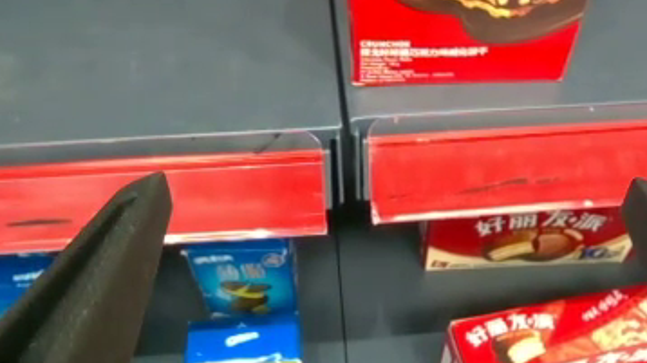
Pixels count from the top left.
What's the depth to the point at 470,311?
The point at 470,311 sits about 624 millimeters away.
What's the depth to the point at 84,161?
The point at 84,161 sits about 258 millimeters away.
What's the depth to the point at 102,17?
The point at 102,17 sits about 315 millimeters away.
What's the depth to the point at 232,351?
The point at 232,351 sits about 491 millimeters away.
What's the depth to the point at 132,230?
The point at 132,230 sits about 104 millimeters away.
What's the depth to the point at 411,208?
The point at 411,208 sits about 259 millimeters away.
